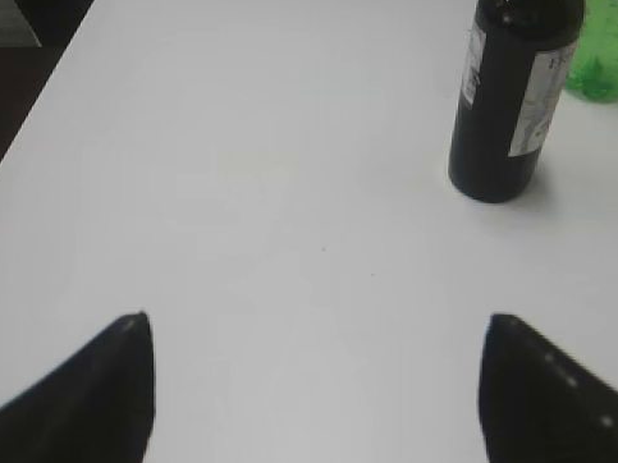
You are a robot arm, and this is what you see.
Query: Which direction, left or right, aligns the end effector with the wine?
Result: right
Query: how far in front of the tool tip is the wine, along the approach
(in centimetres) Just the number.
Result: 25.3
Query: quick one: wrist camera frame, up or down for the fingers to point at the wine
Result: up
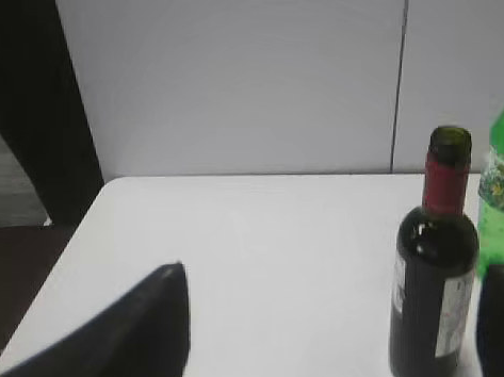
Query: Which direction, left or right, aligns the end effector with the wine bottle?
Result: right
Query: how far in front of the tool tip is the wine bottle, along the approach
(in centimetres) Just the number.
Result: 21.3
